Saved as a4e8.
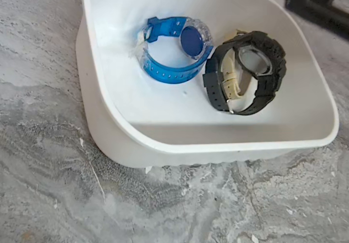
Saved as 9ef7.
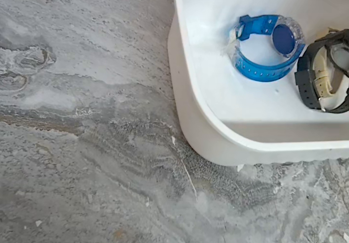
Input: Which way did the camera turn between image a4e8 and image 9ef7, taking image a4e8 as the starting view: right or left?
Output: Left.
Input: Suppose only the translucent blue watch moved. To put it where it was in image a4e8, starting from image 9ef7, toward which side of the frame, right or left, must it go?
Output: Left.
